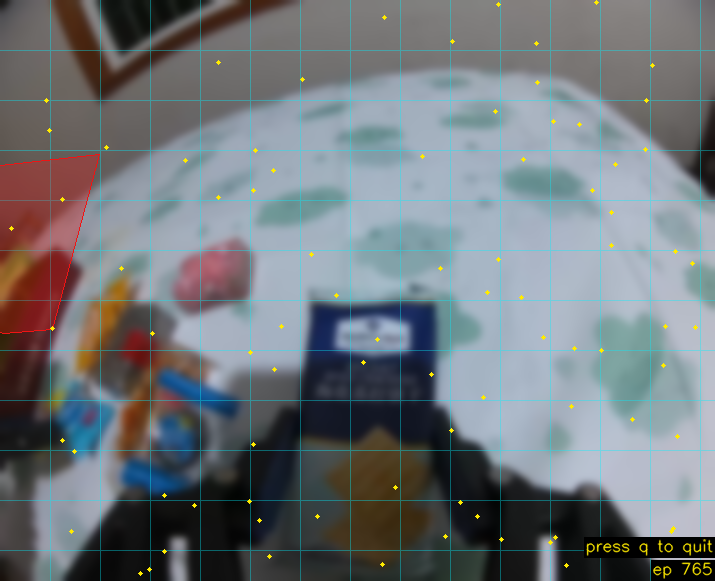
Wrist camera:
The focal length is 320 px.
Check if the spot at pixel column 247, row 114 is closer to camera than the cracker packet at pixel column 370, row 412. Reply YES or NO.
NO.
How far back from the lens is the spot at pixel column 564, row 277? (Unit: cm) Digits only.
14.9
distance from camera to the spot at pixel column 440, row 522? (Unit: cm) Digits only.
9.3
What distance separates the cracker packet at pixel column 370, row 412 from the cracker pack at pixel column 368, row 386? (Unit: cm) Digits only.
0.9
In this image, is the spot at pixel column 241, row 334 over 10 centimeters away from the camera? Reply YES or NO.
YES.
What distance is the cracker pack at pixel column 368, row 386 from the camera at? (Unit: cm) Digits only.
10.3
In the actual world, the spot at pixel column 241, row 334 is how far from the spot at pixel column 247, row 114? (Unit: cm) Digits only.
43.6
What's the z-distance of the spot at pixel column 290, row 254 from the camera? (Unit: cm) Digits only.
19.7
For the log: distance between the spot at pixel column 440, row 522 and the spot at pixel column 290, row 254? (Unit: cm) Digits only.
16.8
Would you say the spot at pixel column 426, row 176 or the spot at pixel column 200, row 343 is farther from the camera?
spot at pixel column 426, row 176
